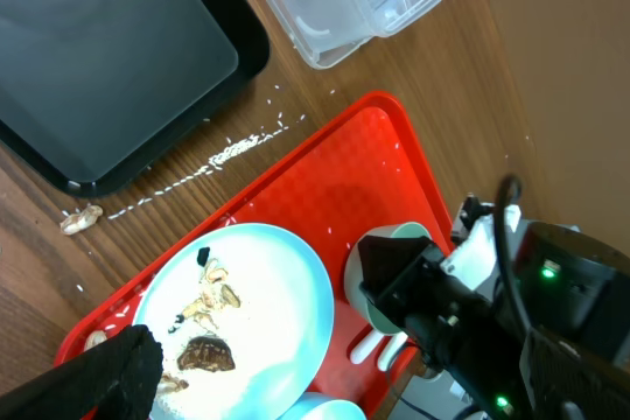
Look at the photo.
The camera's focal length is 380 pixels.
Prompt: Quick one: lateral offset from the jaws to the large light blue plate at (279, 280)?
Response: 6 cm left

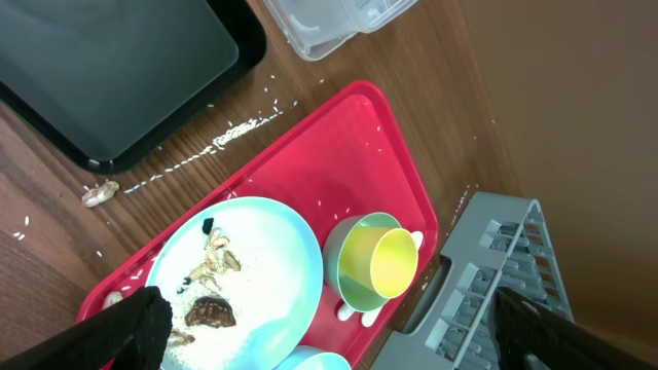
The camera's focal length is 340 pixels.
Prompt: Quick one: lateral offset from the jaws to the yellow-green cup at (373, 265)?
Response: 5 cm right

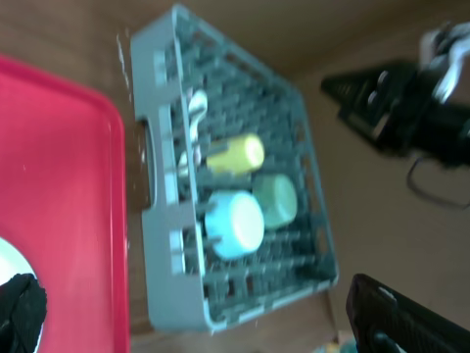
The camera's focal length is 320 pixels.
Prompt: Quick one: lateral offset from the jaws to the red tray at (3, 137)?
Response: 22 cm left

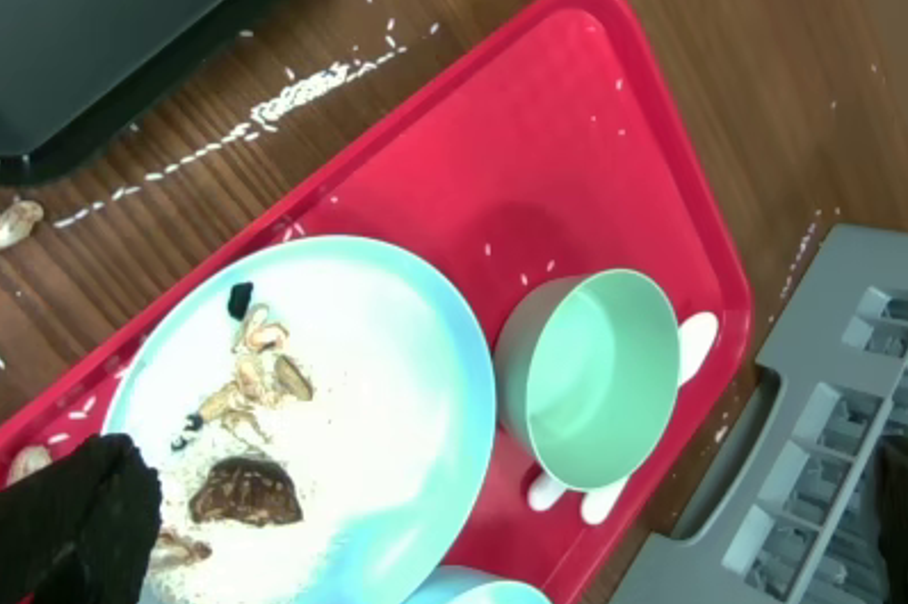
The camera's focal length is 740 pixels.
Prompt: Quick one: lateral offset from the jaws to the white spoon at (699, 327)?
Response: 13 cm right

